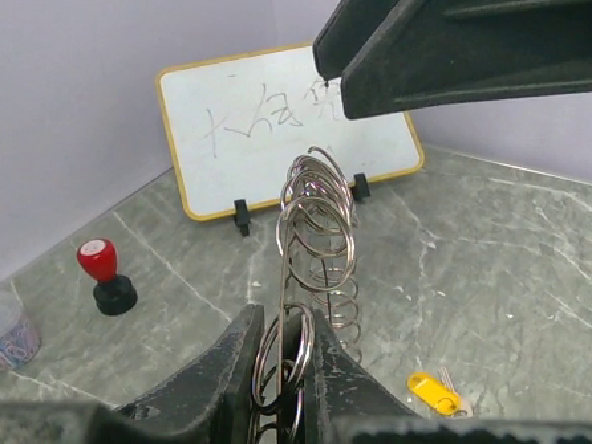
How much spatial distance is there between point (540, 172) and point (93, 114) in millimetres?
567

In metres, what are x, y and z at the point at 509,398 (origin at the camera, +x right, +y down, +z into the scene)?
(0.171, 0.141, 0.402)

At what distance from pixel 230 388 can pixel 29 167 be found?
61.4 centimetres

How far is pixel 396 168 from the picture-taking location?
64.1 centimetres

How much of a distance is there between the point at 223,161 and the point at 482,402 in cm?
39.4

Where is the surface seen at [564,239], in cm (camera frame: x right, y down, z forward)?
(28.9, 1.9, 54.9)

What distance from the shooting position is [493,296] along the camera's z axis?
0.492m

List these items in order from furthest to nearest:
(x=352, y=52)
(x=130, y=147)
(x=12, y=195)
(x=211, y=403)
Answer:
(x=130, y=147), (x=12, y=195), (x=352, y=52), (x=211, y=403)

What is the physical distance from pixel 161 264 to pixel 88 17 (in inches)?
11.71

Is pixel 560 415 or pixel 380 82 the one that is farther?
pixel 560 415

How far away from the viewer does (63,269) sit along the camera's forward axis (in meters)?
0.598

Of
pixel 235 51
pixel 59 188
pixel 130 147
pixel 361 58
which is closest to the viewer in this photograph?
pixel 361 58

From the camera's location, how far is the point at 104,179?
2.287 feet

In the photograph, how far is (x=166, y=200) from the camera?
2.276 ft

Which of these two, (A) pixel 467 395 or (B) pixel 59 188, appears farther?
(B) pixel 59 188

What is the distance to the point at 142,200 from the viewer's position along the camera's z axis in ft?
2.297

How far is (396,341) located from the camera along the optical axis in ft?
1.513

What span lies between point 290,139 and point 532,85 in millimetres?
512

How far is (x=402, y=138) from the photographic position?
0.657m

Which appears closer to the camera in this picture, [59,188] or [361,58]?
[361,58]

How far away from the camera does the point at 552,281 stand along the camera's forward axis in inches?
19.68

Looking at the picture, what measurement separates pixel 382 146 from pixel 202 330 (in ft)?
1.049

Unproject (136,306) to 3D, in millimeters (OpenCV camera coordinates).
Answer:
(-165, 88, 536)
